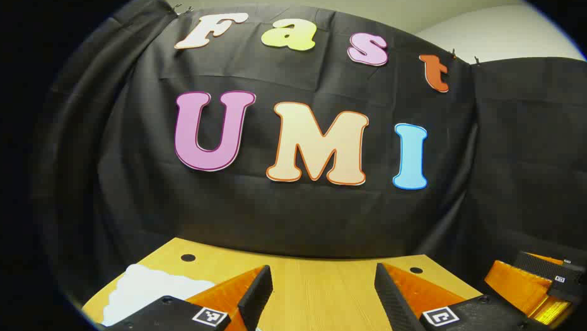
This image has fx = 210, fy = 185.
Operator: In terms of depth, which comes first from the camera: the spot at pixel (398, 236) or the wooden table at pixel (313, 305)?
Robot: The wooden table at pixel (313, 305).
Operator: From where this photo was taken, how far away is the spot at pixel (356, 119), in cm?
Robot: 62 cm.
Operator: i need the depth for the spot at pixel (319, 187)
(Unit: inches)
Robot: 25 in.
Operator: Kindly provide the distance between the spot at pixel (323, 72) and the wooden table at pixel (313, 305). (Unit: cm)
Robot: 78 cm.
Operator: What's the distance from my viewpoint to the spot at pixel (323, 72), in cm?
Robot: 62 cm.
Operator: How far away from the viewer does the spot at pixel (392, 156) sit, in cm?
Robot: 63 cm.
